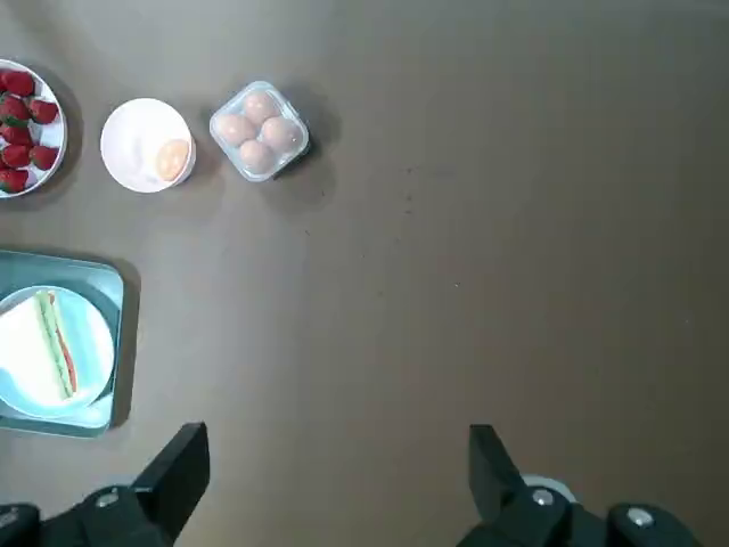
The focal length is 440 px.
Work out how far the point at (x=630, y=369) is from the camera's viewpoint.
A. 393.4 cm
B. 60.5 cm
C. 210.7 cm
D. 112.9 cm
B
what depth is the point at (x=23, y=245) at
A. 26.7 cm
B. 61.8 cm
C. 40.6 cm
B
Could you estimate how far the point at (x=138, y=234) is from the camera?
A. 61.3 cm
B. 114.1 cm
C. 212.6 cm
A
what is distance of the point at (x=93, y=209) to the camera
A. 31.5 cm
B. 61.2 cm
B
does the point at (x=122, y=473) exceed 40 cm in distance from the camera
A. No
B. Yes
B
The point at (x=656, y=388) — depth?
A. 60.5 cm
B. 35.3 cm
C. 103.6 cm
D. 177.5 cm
A
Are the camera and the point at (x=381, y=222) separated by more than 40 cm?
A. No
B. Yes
B
